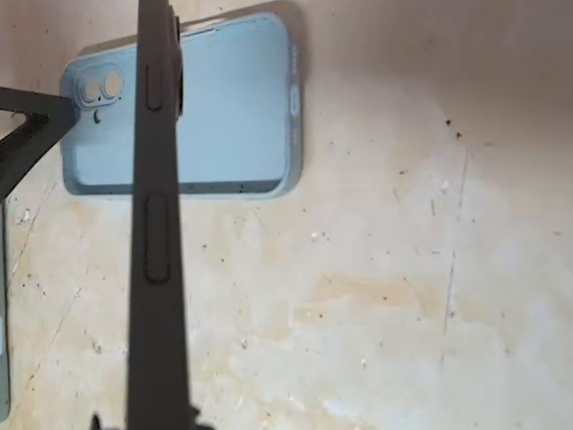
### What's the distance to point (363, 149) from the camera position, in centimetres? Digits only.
24.0

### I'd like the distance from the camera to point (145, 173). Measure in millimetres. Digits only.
98

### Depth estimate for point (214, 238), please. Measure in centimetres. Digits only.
27.7

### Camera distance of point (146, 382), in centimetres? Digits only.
7.5

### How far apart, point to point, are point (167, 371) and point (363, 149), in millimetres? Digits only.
175

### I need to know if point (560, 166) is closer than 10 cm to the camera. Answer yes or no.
no

